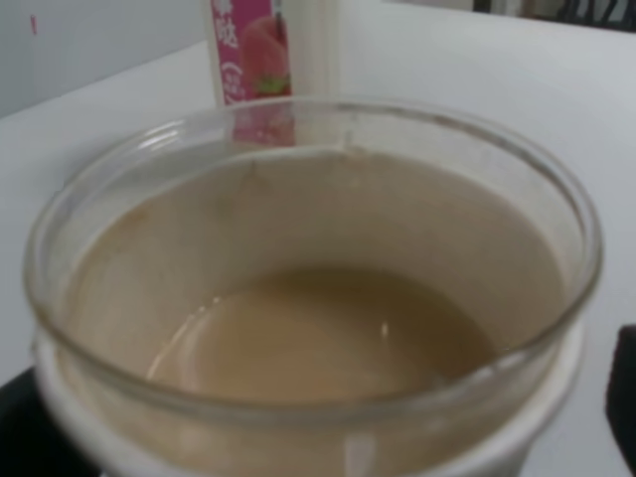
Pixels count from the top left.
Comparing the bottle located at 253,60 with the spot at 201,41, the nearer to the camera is the bottle located at 253,60.
